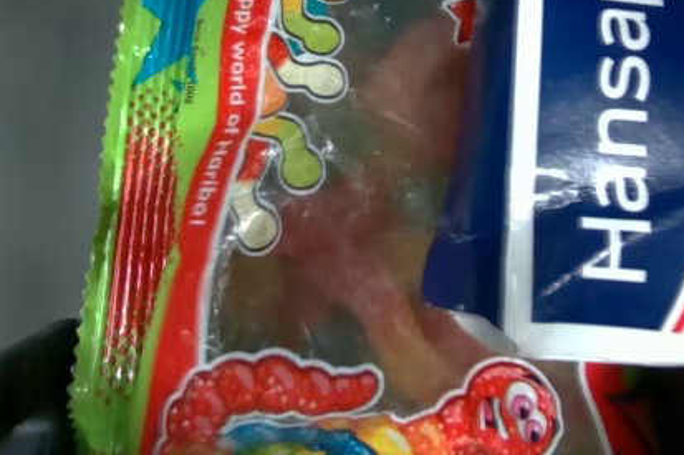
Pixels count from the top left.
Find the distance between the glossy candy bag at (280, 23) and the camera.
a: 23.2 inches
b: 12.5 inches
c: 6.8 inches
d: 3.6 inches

d

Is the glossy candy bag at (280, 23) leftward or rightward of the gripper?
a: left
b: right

a

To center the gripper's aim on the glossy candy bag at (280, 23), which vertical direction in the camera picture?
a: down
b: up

b

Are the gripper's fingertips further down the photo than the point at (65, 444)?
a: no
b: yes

a

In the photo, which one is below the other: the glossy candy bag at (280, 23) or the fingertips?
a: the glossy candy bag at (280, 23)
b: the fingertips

b

